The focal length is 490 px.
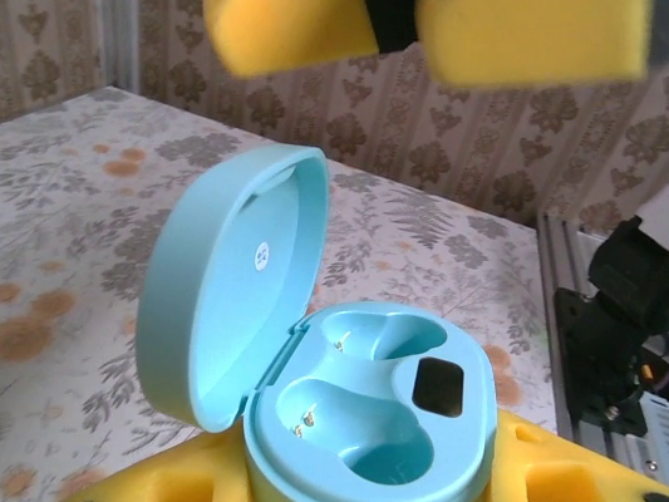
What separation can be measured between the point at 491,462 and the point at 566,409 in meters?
0.428

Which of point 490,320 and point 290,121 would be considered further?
point 290,121

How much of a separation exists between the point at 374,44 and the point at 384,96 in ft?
1.984

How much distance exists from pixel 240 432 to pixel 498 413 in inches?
1.72

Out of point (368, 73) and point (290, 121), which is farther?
point (290, 121)

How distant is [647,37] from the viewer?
0.265ft

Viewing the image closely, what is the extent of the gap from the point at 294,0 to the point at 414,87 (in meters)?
0.627

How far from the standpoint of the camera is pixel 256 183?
67 mm

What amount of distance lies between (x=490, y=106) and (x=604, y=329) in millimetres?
378

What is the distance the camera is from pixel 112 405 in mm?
347

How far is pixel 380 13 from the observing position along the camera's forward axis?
16.2cm

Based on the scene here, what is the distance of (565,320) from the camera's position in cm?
53.0

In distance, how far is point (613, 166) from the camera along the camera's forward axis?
2.283 feet

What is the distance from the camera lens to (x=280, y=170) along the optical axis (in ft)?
0.245

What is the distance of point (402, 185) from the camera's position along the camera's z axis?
806mm

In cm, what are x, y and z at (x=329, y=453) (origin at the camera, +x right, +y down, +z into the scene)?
(-0.1, 2.8, 6.7)

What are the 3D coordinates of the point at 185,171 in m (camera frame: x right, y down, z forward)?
(-0.189, -0.101, 0.632)

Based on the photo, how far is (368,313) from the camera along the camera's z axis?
0.105 m

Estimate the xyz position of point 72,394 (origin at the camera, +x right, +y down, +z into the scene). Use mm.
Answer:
(-185, 101, 349)

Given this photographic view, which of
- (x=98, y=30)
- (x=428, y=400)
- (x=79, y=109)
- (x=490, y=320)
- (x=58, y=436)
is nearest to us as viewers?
(x=428, y=400)

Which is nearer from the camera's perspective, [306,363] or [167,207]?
[306,363]

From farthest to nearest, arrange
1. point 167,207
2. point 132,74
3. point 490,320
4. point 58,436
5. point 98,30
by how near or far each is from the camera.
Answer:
1. point 132,74
2. point 98,30
3. point 167,207
4. point 490,320
5. point 58,436

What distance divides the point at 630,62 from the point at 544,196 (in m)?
0.724
